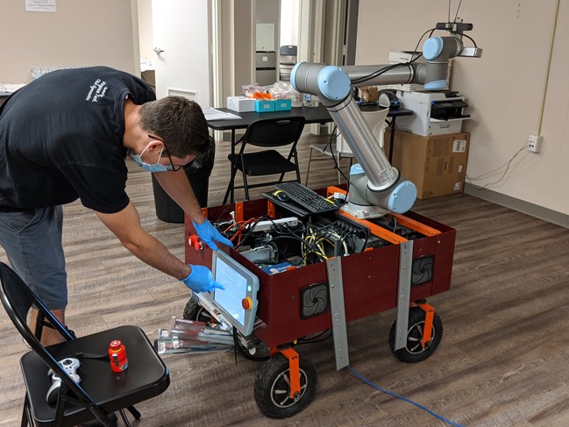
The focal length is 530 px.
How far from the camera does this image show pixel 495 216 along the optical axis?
14.5 ft

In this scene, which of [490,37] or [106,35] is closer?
[490,37]

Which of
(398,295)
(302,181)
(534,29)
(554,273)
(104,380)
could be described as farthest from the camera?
(302,181)

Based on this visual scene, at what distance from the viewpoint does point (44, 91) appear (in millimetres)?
1662

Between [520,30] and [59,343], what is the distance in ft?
13.3

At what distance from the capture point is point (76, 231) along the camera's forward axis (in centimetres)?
387

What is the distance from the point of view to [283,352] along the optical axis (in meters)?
2.06

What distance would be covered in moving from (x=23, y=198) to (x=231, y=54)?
4954mm

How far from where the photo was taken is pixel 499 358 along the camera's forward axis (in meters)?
2.58

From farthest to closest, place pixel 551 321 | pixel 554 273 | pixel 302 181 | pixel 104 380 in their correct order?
pixel 302 181 > pixel 554 273 > pixel 551 321 > pixel 104 380

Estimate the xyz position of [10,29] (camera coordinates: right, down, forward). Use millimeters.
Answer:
(-2708, -1823, 5186)

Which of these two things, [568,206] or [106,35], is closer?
[568,206]

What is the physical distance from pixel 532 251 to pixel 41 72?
4.78 m

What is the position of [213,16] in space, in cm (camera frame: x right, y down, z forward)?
(-82, -229, 615)

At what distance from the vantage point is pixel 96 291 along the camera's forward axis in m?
3.03

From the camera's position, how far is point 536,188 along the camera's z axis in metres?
4.40

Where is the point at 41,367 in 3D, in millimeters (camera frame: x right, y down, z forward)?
(-781, 496, 1704)

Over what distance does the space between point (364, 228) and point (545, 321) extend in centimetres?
130

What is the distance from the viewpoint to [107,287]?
3085 mm

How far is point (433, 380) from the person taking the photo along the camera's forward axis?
7.86ft

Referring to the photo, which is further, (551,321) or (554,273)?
(554,273)

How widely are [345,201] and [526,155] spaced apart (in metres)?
2.56

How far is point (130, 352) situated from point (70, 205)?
9.84ft
